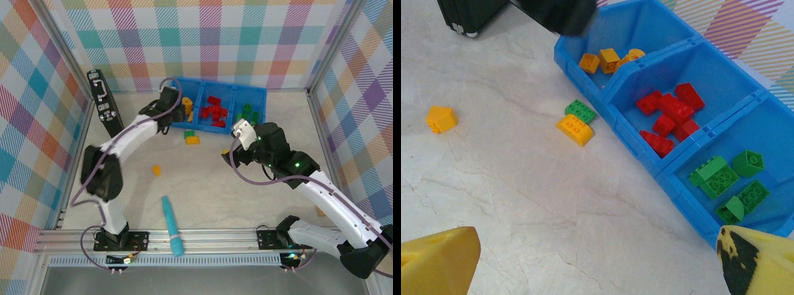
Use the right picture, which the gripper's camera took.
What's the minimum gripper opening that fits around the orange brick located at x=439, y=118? around 4.3 centimeters
